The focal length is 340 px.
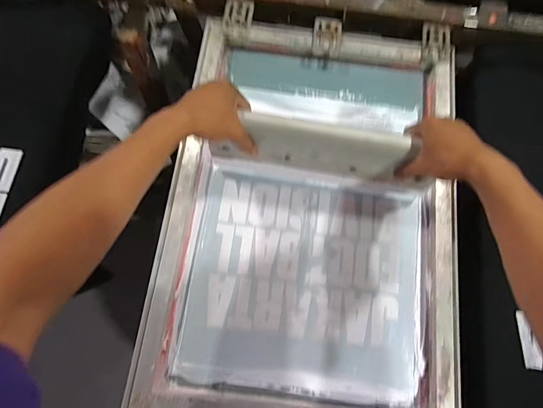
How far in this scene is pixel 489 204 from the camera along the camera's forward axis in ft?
1.165

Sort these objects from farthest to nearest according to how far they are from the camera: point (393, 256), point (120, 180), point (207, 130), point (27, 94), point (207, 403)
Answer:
point (27, 94) > point (393, 256) > point (207, 403) > point (207, 130) > point (120, 180)

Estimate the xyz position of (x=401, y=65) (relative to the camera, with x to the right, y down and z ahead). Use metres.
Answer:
(0.240, -0.255, 0.610)

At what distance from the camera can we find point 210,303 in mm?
527

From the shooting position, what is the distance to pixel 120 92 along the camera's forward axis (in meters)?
1.108

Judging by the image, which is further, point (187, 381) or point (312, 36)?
point (312, 36)

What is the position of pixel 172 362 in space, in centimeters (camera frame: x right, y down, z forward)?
(-14.5, 23.3, 50.3)

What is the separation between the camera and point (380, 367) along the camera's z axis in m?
0.499

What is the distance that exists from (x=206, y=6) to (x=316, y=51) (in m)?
0.241

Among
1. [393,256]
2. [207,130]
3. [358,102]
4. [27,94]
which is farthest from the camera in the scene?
[27,94]

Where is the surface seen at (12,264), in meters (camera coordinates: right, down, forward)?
(-0.200, 0.047, 0.271)

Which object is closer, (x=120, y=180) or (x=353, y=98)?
(x=120, y=180)

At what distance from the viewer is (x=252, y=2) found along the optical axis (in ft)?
2.090

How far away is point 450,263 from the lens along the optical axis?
20.21 inches

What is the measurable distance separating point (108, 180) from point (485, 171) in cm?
40.0

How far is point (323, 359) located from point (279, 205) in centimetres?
25.0

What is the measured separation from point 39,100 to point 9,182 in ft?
1.407

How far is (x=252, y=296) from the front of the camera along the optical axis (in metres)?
0.530

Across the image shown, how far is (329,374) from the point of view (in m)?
0.497

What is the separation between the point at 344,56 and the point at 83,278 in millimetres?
551

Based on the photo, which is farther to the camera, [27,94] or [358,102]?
[27,94]

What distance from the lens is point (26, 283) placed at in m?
0.276

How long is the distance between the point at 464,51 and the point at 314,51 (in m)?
0.300
